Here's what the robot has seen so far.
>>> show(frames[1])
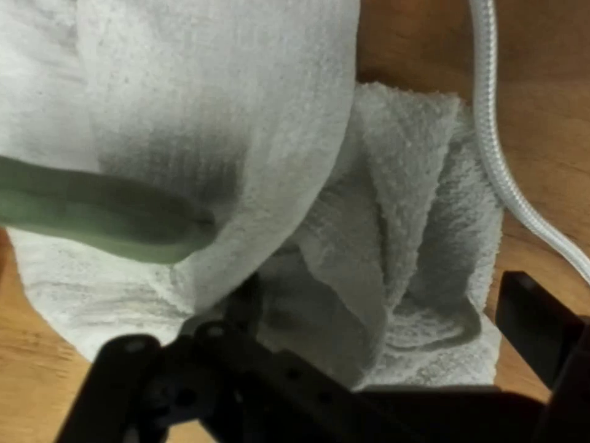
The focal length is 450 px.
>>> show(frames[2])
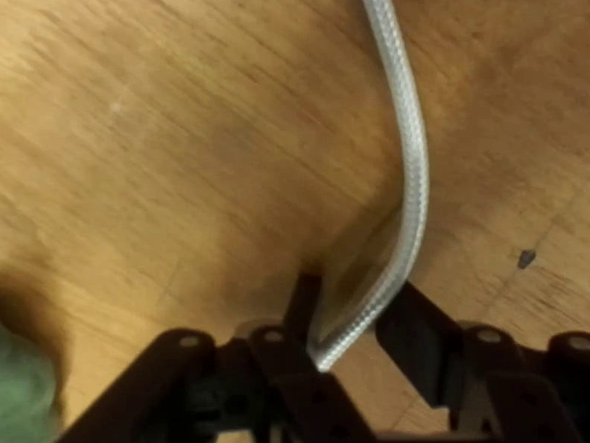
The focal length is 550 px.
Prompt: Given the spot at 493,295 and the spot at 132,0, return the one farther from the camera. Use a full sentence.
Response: Comparing the spot at 132,0 and the spot at 493,295, the more distant object is the spot at 493,295.

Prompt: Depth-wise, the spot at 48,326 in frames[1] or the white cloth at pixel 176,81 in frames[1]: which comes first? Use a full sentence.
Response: Checking the spot at 48,326 in frames[1] against the white cloth at pixel 176,81 in frames[1], the one with less depth is the white cloth at pixel 176,81 in frames[1].

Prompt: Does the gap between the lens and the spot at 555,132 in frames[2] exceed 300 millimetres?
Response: no

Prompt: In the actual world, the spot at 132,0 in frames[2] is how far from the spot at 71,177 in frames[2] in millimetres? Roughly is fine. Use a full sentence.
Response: Going straight from the spot at 132,0 in frames[2] to the spot at 71,177 in frames[2] covers 51 millimetres.

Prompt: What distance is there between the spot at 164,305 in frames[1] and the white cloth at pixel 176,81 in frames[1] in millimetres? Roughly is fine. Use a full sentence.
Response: A string stretched from the spot at 164,305 in frames[1] to the white cloth at pixel 176,81 in frames[1] would measure 73 millimetres.

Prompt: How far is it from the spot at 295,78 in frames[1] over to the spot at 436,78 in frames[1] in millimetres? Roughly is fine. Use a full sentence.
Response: The spot at 436,78 in frames[1] lies at a distance from the spot at 295,78 in frames[1] of about 62 millimetres.

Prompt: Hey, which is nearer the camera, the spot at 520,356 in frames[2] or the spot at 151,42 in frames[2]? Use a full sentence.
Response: Of the spot at 520,356 in frames[2] and the spot at 151,42 in frames[2], the one in front from the camera's view is the spot at 520,356 in frames[2].

